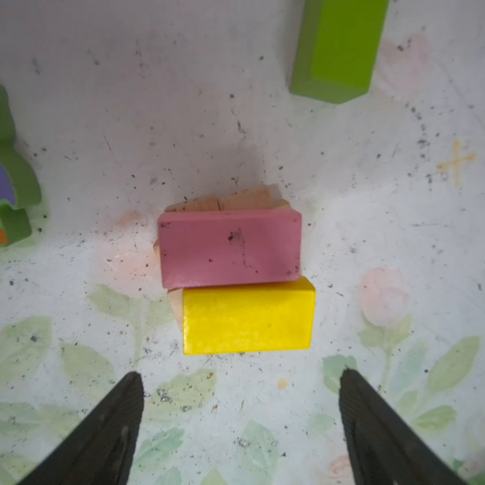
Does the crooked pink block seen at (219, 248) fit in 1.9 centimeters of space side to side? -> No.
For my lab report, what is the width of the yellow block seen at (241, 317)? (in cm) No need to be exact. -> 3 centimeters.
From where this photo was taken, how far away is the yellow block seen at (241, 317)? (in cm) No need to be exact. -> 12 centimeters.
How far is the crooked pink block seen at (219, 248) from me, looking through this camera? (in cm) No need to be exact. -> 11 centimeters.
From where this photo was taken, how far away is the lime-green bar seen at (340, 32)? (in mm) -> 114 millimeters.
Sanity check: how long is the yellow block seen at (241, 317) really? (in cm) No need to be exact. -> 6 centimeters.
